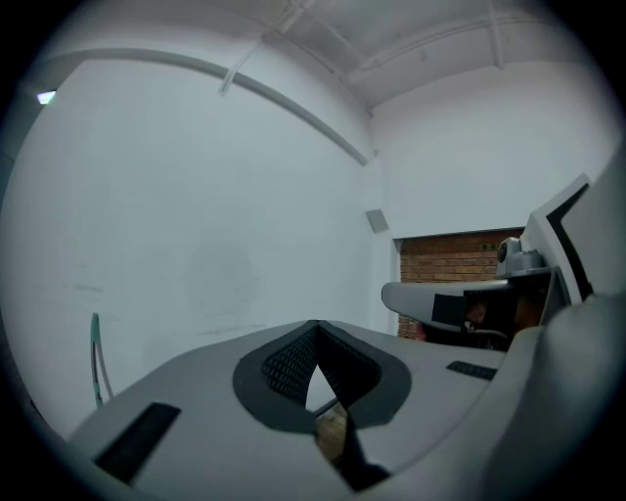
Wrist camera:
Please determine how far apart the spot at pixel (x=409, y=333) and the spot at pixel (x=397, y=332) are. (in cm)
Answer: ~11.5 cm.
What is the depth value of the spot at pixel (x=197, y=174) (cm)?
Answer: ~44.5 cm.
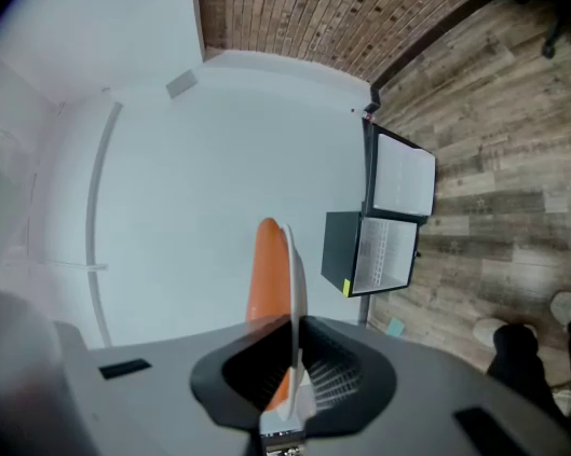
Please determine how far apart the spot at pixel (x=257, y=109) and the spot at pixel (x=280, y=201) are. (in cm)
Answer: ~68.6 cm.
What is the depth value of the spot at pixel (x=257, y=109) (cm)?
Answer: ~100.8 cm.
